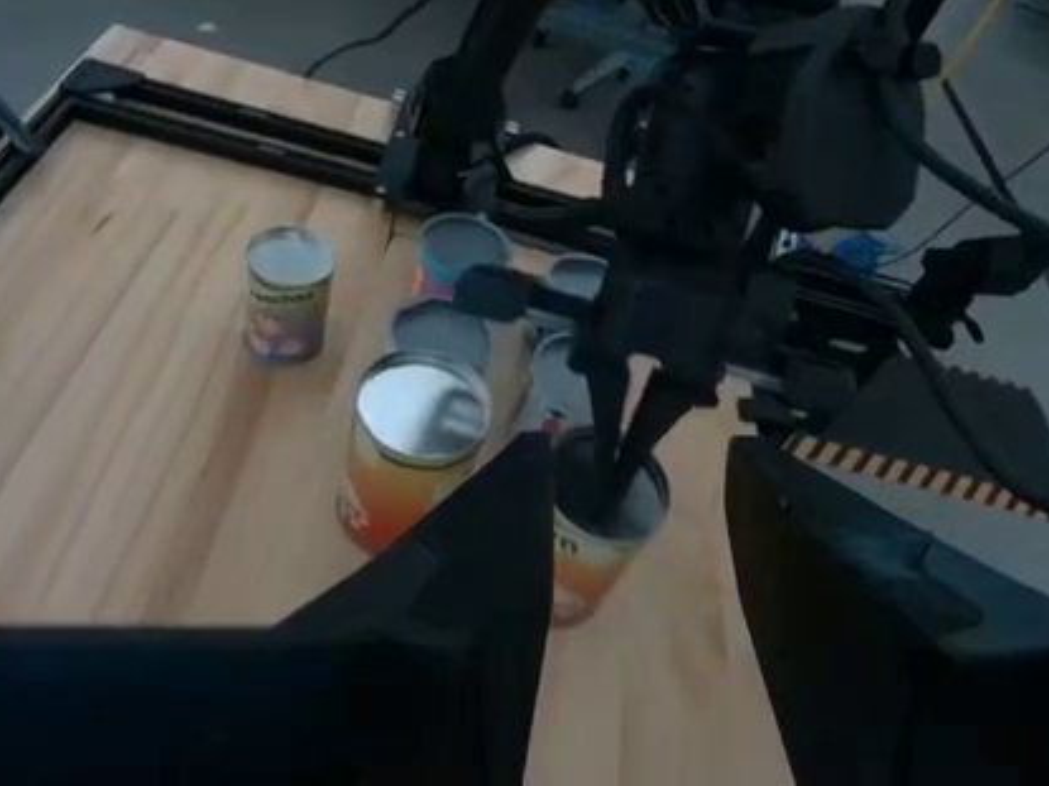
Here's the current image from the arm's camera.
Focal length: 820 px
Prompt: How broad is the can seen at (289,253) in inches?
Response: 2.4

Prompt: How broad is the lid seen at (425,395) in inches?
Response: 2.5

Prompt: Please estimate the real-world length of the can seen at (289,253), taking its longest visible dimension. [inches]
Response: 4.4

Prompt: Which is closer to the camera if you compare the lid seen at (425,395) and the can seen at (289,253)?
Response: lid

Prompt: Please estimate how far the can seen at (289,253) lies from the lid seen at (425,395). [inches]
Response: 11.7

